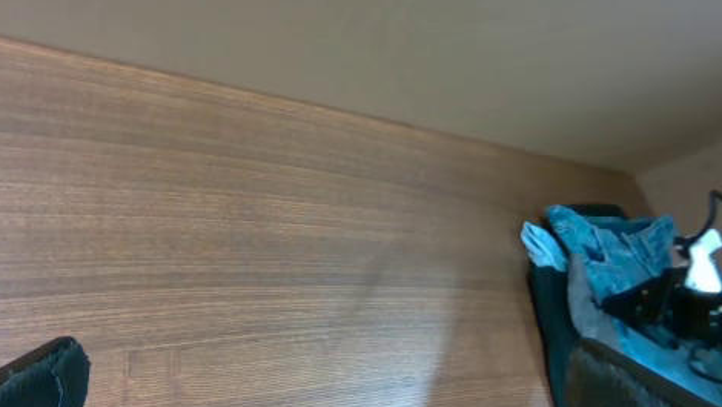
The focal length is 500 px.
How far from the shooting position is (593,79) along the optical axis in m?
0.644

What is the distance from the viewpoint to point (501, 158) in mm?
760

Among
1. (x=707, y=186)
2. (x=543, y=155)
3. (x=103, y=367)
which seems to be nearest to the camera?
(x=103, y=367)

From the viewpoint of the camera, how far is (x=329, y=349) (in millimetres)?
450

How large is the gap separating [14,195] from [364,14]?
33.8cm

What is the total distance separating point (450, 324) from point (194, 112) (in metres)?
0.349

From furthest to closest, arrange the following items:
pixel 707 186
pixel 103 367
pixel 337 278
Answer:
1. pixel 707 186
2. pixel 337 278
3. pixel 103 367

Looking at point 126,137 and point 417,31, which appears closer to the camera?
point 126,137

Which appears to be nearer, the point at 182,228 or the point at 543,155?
the point at 182,228

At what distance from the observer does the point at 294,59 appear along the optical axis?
51.5 cm

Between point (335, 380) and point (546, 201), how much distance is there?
0.473 meters

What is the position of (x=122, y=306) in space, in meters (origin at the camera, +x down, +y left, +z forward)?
(0.078, 0.181, 0.369)

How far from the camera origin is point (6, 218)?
352 mm

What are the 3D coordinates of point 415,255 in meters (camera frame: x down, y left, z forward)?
(0.058, -0.060, 0.567)

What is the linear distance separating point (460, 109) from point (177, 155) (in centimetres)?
37.3

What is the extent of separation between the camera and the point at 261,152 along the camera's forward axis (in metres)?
0.514

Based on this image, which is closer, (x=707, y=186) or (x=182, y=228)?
(x=182, y=228)

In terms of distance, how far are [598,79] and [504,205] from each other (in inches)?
7.87

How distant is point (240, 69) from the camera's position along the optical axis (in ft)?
1.687

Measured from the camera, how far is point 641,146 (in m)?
0.866

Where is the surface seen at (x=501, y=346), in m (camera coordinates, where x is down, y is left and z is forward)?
(0.159, -0.156, 0.573)

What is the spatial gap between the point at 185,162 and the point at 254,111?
11.0 cm

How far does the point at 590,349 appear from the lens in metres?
0.092
